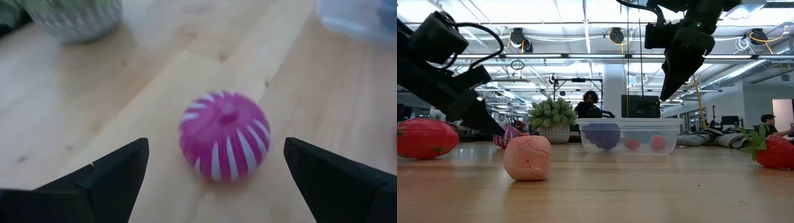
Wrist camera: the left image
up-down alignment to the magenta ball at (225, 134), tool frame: up by 1 cm
